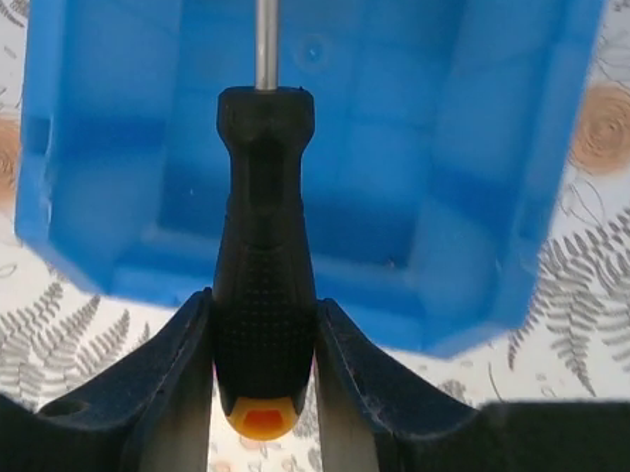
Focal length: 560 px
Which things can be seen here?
In view are a screwdriver, a blue bin, dark gripper fingers and a pale surface with a leafy pattern.
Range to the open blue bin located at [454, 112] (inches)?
9.6 inches.
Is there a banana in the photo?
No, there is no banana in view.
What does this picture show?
A gripper holds a screwdriver with a black handle and an orange end over an open blue bin on a fern-patterned surface.
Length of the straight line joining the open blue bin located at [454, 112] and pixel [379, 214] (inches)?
2.3 inches.
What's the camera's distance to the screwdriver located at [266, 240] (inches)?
4.9 inches.
